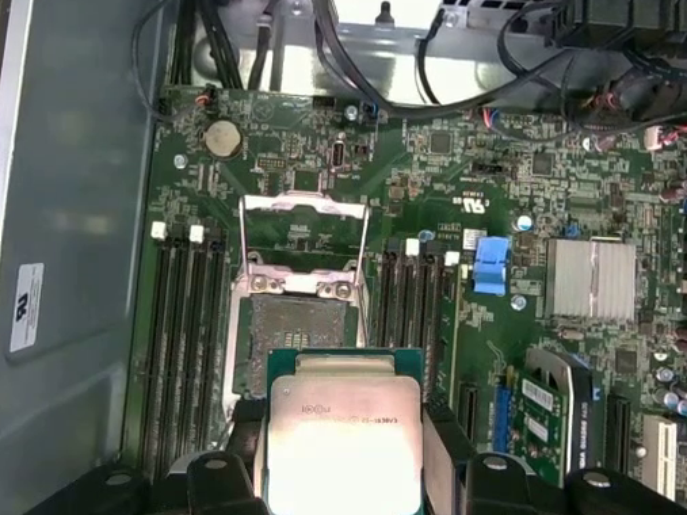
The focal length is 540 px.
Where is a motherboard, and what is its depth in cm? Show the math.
Pixel: (338, 235)
Edges: (140, 280), (680, 308)
Span in pixels = √((680 - 140)² + (308 - 280)²) = 541 px
True span ≈ 29.9 cm
Depth = focal length × true span / span in pixels = 540 × 29.9 / 541 = 29.8 cm
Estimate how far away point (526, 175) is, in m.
0.30
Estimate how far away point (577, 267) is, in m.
0.29
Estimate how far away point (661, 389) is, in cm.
29.0
